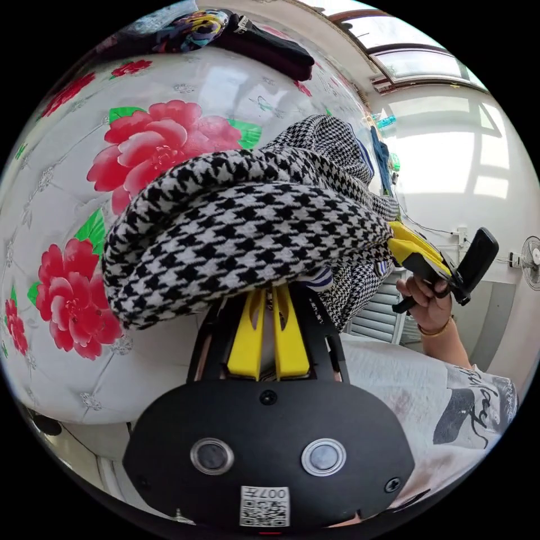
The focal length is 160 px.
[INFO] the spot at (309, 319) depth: 8.3 centimetres
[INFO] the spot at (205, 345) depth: 6.8 centimetres
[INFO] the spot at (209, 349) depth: 6.6 centimetres
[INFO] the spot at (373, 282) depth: 30.5 centimetres
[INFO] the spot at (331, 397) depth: 4.5 centimetres
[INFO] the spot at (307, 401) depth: 4.4 centimetres
